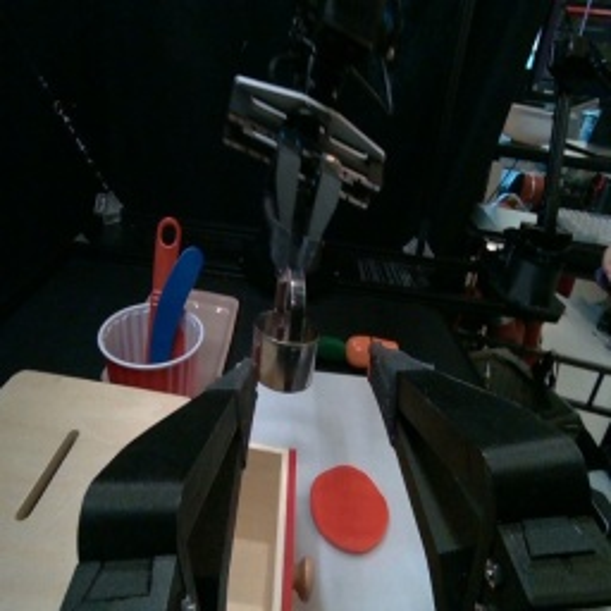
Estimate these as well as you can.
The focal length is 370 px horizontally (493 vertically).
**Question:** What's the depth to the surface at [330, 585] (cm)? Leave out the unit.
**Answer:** 31.4

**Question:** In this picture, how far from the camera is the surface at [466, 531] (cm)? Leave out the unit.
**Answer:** 10.2

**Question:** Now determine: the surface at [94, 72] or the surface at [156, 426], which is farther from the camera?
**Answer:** surface at [94, 72]

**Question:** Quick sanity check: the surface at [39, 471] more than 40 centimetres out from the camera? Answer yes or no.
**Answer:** No

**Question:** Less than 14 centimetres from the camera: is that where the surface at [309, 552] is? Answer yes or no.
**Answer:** No

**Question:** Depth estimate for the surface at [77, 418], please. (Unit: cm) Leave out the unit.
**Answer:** 27.9

